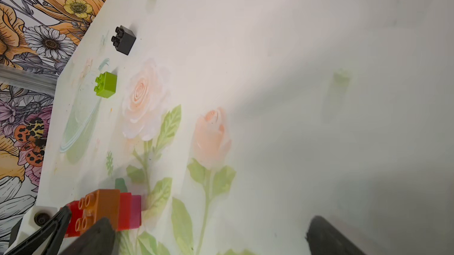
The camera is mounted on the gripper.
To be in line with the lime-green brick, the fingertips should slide 175 mm left.
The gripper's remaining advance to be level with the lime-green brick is 256 mm.
